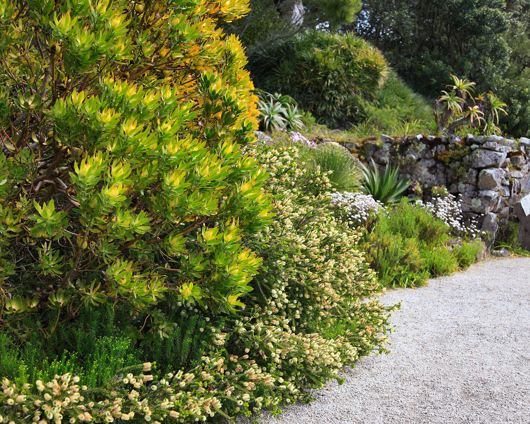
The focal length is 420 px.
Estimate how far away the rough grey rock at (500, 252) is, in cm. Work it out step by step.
Endpoints: (491, 252), (509, 252)
Real size ≈ 32.1 cm
Apparent size = 509 - 491 = 18 px
Distance from the camera = focal length · real size / apparent size = 420 · 32.1 / 18 = 749.0 cm
